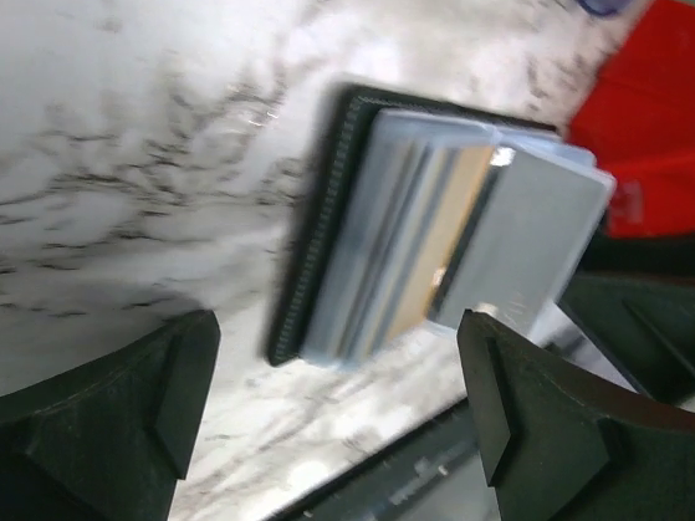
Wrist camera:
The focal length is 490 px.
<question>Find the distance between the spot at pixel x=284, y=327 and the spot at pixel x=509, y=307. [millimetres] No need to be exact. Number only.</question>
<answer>112</answer>
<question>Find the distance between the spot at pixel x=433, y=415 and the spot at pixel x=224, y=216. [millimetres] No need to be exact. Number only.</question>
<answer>289</answer>
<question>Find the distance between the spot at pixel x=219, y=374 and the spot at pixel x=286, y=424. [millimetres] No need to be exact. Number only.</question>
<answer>64</answer>
